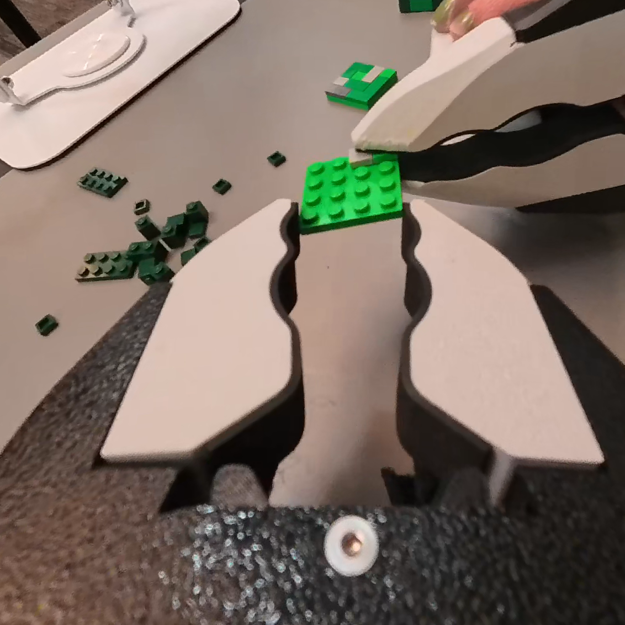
Range to the bright green studded square plate at (351, 192) in millimetres? Format: JSON

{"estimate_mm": 134}

closest to cam between the matte grey tabletop at (619, 308) and the surface at (129, 212)? Format: JSON

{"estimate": "matte grey tabletop at (619, 308)"}

What is the distance between the camera and the small pale grey tile at (361, 156) in millimetres? Format: JSON

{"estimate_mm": 138}

What distance separates the surface at (164, 455) from the camera in millimetres? Format: JSON

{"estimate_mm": 69}

Give me the range from the camera to the surface at (221, 101). Use millimetres. Format: JSON

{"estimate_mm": 291}

How far back from the lens is the surface at (396, 280) in millimetres? Format: JSON

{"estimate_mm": 187}

Hey, which is nearer the camera, the surface at (149, 84) or the surface at (138, 3)? Format: JSON

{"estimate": "surface at (149, 84)"}

Camera-to-surface at (363, 616) range in millimetres? Format: JSON

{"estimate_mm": 50}

